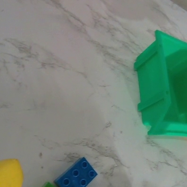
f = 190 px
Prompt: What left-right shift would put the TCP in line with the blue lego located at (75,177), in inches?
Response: 2.0 in left

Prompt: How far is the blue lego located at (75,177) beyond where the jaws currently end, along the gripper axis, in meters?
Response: Approximately 0.098 m

